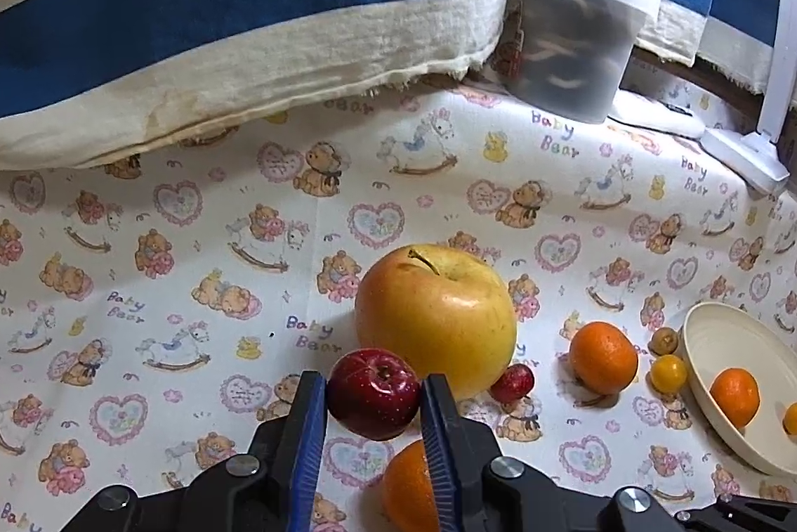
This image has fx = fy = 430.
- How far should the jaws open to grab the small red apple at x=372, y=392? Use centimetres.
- 2.7 centimetres
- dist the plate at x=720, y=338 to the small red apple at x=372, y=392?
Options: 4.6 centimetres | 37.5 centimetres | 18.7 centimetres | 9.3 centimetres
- 37.5 centimetres
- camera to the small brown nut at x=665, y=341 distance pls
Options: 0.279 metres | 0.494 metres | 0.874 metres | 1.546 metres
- 0.279 metres
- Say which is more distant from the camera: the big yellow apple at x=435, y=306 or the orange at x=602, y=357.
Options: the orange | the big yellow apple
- the orange
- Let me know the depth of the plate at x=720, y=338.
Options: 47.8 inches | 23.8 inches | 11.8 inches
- 11.8 inches
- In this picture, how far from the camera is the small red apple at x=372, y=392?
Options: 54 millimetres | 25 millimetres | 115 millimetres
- 115 millimetres
